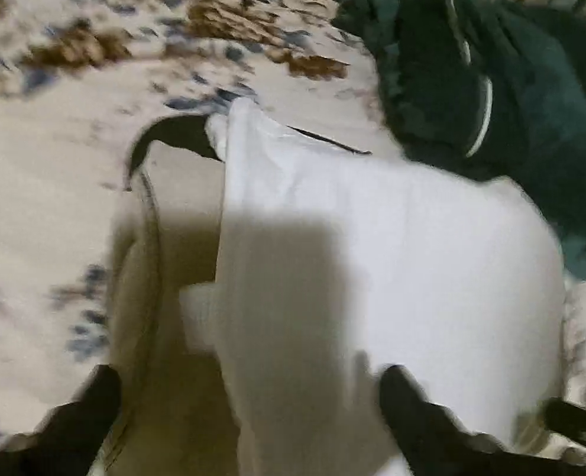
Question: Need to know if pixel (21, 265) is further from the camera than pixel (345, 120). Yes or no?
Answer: no

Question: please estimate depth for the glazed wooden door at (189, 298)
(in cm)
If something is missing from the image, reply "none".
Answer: none

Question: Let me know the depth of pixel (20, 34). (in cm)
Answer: 38.4 centimeters

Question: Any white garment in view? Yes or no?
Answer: yes

